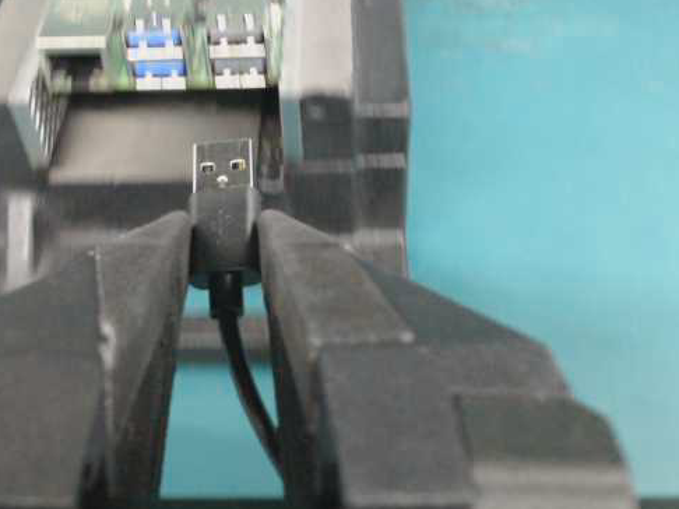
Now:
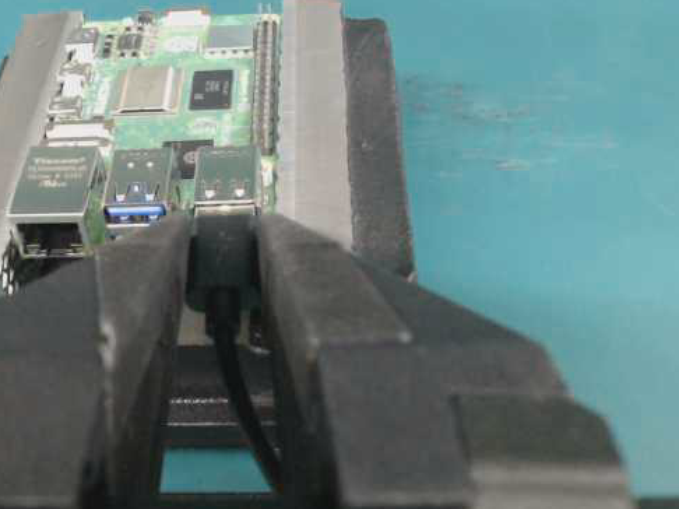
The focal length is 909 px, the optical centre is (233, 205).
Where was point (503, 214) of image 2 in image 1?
[500, 86]
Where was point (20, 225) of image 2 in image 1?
[47, 55]
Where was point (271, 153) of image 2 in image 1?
[280, 1]
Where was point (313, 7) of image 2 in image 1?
out of view
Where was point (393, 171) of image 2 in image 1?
[393, 22]
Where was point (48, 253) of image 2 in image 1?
[72, 88]
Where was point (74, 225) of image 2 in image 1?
[97, 57]
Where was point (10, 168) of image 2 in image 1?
[37, 15]
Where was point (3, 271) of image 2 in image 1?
[32, 98]
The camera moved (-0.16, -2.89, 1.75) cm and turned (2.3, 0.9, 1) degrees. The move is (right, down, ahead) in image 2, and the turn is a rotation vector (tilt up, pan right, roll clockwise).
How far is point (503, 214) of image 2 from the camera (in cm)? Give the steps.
Same point in image 1: (500, 86)
Lens distortion: small
Corrected for the turn = (500, 86) rotated by (-2.3, -0.9, -1) degrees = (482, 119)
Disparity in y = 119 - 214 = -95 px
Pixels from centre = 119 - 205 = -86 px
Depth = (focal length × move down - pixels from centre × move ahead) / disparity = (909 × (-2.89) - (-86) × 1.75) / (-95) = (-2627.01 - (-150.5)) / (-95) = -2476.51 / (-95) = 26.1 cm
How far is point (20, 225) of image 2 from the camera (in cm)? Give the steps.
Same point in image 1: (47, 55)
Lens distortion: small
Corrected for the turn = (47, 55) rotated by (-2.3, -0.9, -1) degrees = (31, 95)
Disparity in y = 95 - 225 = -130 px
Pixels from centre = 95 - 205 = -110 px
Depth = (focal length × move down - pixels from centre × move ahead) / disparity = (909 × (-2.89) - (-110) × 1.75) / (-130) = (-2627.01 - (-192.5)) / (-130) = -2434.51 / (-130) = 18.7 cm
